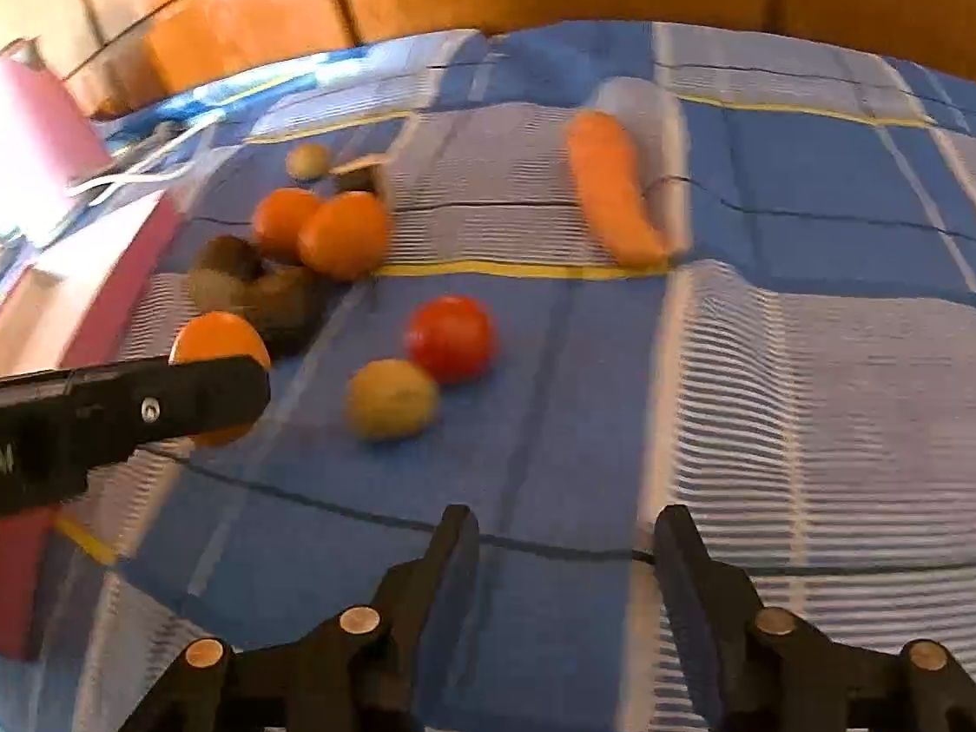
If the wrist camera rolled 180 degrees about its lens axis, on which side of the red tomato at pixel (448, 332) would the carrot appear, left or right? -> left
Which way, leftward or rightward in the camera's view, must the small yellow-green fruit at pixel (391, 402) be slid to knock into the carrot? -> rightward
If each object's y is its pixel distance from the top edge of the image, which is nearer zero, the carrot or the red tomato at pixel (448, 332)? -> the carrot
